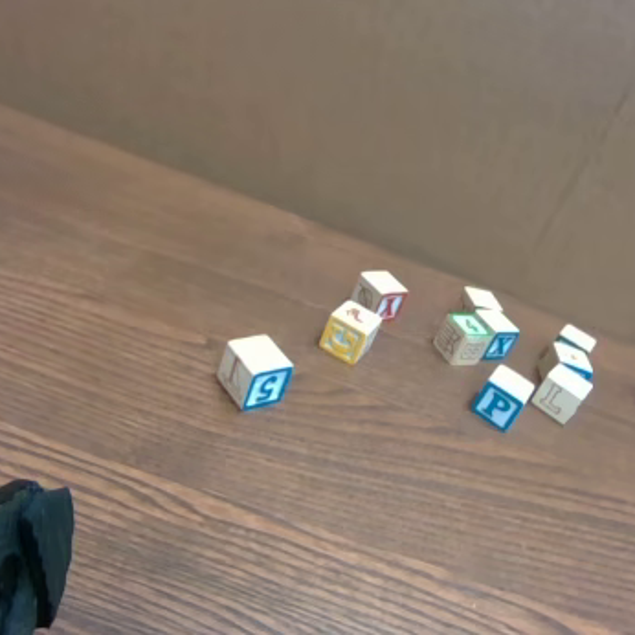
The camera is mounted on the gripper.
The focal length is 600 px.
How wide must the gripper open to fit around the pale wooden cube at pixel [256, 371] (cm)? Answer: around 4.0 centimeters
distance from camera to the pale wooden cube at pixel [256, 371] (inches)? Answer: around 13.4 inches
